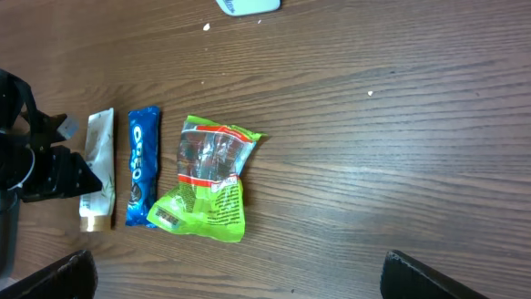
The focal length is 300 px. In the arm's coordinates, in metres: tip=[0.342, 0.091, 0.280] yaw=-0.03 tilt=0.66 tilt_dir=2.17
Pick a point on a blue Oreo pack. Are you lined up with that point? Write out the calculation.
Blue Oreo pack: at (143, 118)
Going straight down, the gripper lands at: (338, 206)
Offset right in the picture ≈ -0.293 m
Offset up in the picture ≈ 0.131 m
Picture right, in the arm's axes = (cos(yaw), sin(yaw)) = (cos(-0.03), sin(-0.03)) = (1.000, -0.030)
Picture up, in the arm's axes = (-sin(yaw), cos(yaw)) = (0.030, 1.000)
Move = offset right × picture right + offset up × picture up = -0.293 × (1.000, -0.030) + 0.131 × (0.030, 1.000) = (-0.289, 0.140) m
New position = tip + move = (0.342, 0.091) + (-0.289, 0.140) = (0.053, 0.231) m
Length of the move = √((-0.289)² + 0.140²) = 0.321 m
Lined up (within 0.02 m)? 0.321 ≥ 0.02, so no
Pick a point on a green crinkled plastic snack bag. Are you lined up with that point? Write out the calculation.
Green crinkled plastic snack bag: at (199, 209)
Going straight down, the gripper lands at: (338, 206)
Offset right in the picture ≈ -0.171 m
Offset up in the picture ≈ -0.007 m
Picture right, in the arm's axes = (cos(yaw), sin(yaw)) = (cos(-0.03), sin(-0.03)) = (1.000, -0.030)
Picture up, in the arm's axes = (-sin(yaw), cos(yaw)) = (0.030, 1.000)
Move = offset right × picture right + offset up × picture up = -0.171 × (1.000, -0.030) + (-0.007) × (0.030, 1.000) = (-0.171, -0.002) m
New position = tip + move = (0.342, 0.091) + (-0.171, -0.002) = (0.171, 0.089) m
Length of the move = √((-0.171)² + (-0.002)²) = 0.171 m
Lined up (within 0.02 m)? 0.171 ≥ 0.02, so no
